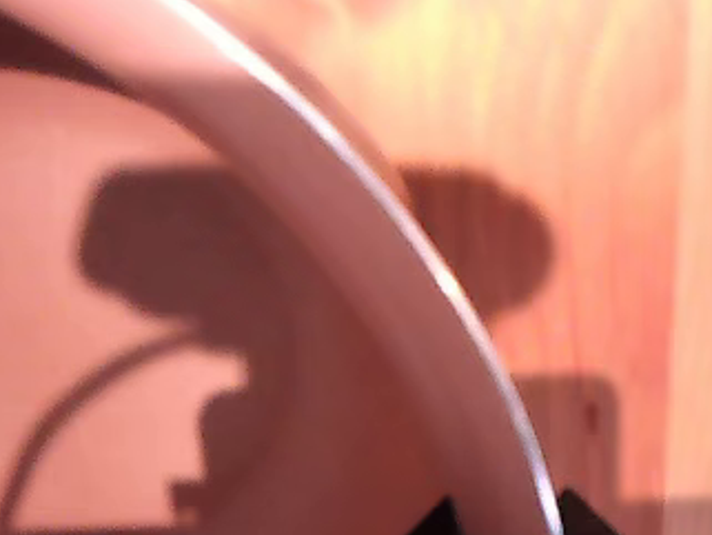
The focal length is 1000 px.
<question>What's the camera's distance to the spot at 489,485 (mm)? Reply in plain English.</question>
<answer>The camera sees the spot at 489,485 at a depth of 107 mm.</answer>
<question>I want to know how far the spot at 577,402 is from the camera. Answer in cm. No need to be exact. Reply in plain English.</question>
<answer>The distance from the camera to the spot at 577,402 is 22 cm.</answer>
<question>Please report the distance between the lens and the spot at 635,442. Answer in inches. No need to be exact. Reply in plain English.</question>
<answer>The spot at 635,442 sits 9 in from the camera.</answer>
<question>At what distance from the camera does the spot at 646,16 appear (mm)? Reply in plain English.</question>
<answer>The depth of the spot at 646,16 is 196 mm.</answer>
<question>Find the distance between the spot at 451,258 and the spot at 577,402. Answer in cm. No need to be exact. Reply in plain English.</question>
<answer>The distance from the spot at 451,258 to the spot at 577,402 is 4 cm.</answer>
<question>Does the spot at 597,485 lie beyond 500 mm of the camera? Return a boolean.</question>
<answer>False</answer>
